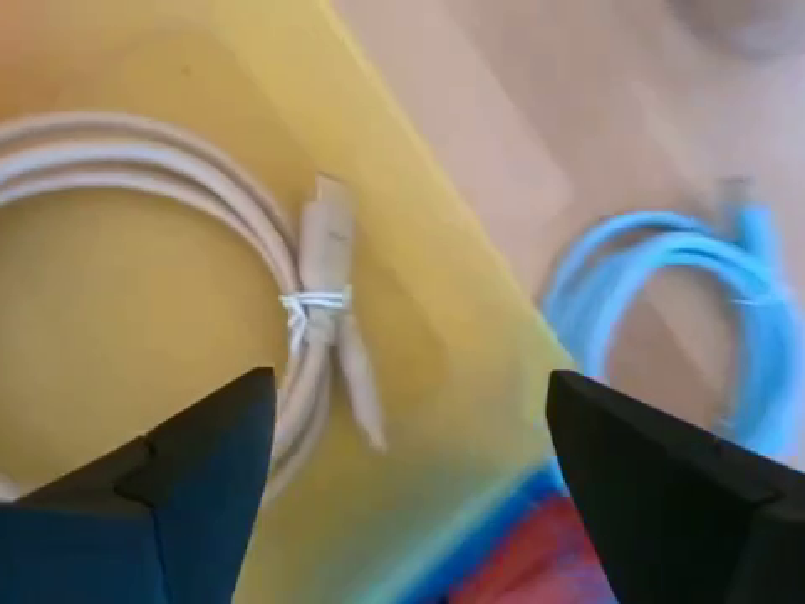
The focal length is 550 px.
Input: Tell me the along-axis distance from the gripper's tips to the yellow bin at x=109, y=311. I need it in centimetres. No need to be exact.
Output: 8 centimetres.
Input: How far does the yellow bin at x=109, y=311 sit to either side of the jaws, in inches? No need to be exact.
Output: 4 inches to the left.
